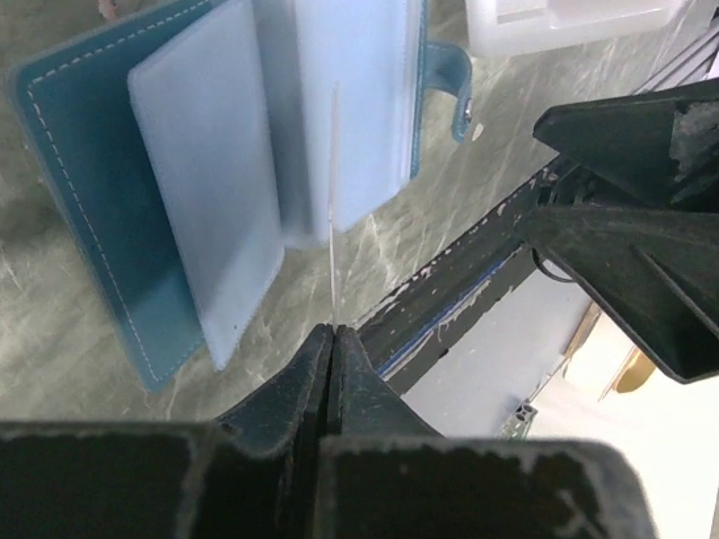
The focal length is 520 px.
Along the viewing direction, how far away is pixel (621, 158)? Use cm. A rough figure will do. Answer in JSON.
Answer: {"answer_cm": 20}
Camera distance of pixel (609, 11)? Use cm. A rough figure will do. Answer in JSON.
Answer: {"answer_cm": 18}
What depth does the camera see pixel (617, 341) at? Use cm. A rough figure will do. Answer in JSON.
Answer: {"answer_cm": 90}
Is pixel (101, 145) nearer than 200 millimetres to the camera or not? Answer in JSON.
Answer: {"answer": true}
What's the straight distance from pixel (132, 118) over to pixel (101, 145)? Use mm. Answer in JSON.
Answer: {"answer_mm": 9}
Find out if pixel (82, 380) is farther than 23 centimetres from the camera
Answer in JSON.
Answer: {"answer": false}
